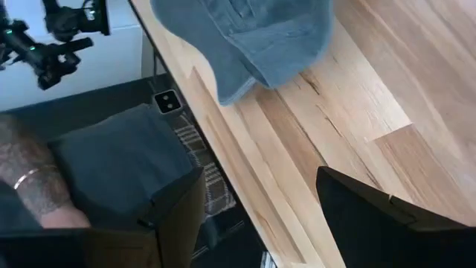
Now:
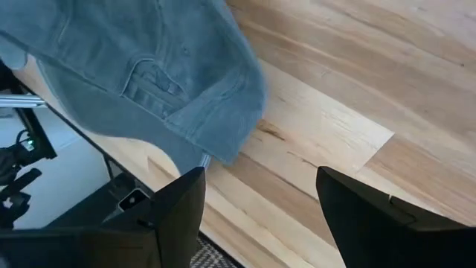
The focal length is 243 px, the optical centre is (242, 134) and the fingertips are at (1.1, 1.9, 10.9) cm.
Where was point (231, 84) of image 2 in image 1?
[300, 27]
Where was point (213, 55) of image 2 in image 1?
out of view
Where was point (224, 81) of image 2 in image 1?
[294, 22]
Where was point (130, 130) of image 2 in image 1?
[191, 34]
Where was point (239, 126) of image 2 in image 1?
[291, 63]
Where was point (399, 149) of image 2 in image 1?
[408, 137]
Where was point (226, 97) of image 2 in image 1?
[292, 35]
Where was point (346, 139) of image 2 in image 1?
[369, 112]
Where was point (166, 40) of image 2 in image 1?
out of view
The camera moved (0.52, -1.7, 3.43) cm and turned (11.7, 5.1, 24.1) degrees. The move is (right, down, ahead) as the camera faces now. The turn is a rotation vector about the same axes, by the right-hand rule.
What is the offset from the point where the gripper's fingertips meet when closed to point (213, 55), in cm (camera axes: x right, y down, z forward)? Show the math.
Same point in image 1: out of view, so can't triangulate
Estimated depth ≈ 17.6 cm
Right of the camera = (x − centre x) × depth / focal length = (213 − 242) × 17.6 / 243 = -2.1 cm
Down from the camera = (y − centre y) × depth / focal length = (55 − 134) × 17.6 / 243 = -5.7 cm
Offset = (right, down, depth) − fingertips = (-2.1, -5.7, 17.6) − (1.1, 1.9, 10.9) = (-3.2, -7.6, 6.7) cm
Between the fingers? no
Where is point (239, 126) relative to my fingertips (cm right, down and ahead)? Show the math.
Same point in image 1: (291, 63)
Lens distortion: small
With the camera's turn undone = (291, 63) rotated by (-11.7, -5.1, -24.1) degrees = (246, 105)
Parallax in y = 105 − 126 = -21 px
Pixels from centre = 105 − 134 = -29 px
Depth = (focal length × move down − pixels from centre × move ahead) / parallax = (243 × (-1.7) − (-29) × 3.43) / (-21) = (-413.1 − (-99.47)) / (-21) = -313.63 / (-21) = 14.9 cm
Right of the camera = (x − centre x) × depth / focal length = (239 − 242) × 14.9 / 243 = -0.2 cm
Down from the camera = (y − centre y) × depth / focal length = (126 − 134) × 14.9 / 243 = -0.5 cm
Offset = (right, down, depth) − fingertips = (-0.2, -0.5, 14.9) − (1.1, 1.9, 10.9) = (-1.3, -2.4, 4.0) cm
Between the fingers? no
